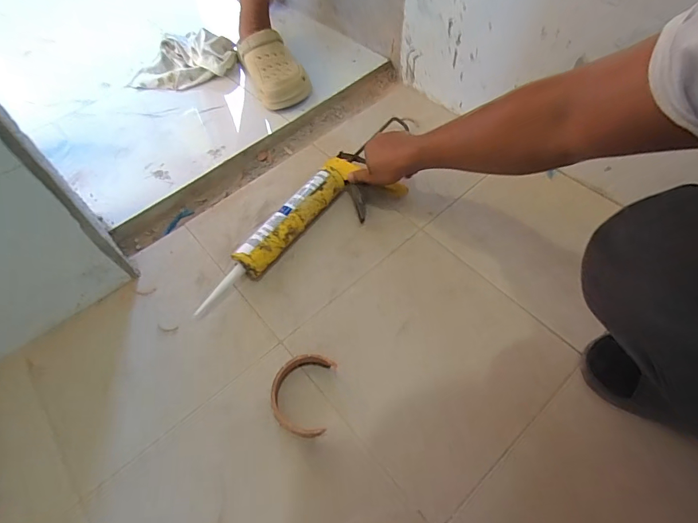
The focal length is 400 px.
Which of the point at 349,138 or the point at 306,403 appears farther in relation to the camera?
the point at 349,138

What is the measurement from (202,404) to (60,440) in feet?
0.594

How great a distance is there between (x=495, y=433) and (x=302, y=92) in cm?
71.7

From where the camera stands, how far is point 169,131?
0.807m

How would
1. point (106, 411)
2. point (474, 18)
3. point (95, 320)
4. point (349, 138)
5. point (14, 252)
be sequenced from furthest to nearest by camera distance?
point (349, 138)
point (474, 18)
point (95, 320)
point (106, 411)
point (14, 252)

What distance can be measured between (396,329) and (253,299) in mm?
226

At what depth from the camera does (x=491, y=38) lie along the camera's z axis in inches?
27.05

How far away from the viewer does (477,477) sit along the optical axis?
0.497 m

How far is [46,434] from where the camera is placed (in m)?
0.523

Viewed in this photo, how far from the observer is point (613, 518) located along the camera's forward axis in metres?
0.474

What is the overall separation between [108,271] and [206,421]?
27.5cm

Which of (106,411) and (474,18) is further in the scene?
(474,18)

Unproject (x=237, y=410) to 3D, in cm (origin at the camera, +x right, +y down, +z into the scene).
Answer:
(-14.9, 19.8, 54.3)

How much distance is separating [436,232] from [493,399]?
0.276 m

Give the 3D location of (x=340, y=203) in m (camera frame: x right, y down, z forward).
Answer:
(-0.016, -0.108, 0.743)

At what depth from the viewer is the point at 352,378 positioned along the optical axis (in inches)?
22.26

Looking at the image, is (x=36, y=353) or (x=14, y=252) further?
(x=36, y=353)

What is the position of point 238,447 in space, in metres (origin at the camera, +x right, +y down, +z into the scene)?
(-0.141, 0.235, 0.519)

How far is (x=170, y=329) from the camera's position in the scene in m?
0.601

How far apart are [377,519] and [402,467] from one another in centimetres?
6.4

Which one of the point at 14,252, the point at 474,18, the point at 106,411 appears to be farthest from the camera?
the point at 474,18

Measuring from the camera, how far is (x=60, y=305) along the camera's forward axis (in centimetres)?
58.8

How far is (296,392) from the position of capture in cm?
56.5
